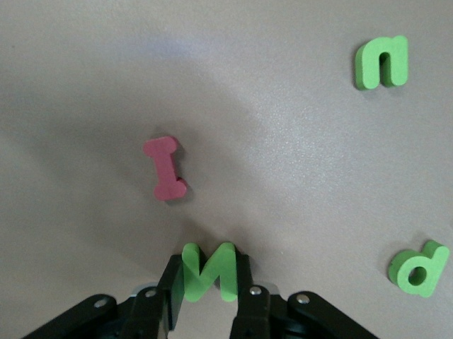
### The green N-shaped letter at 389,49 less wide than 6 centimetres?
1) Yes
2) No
1)

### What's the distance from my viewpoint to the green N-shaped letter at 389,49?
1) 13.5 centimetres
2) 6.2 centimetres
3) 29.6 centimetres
1)

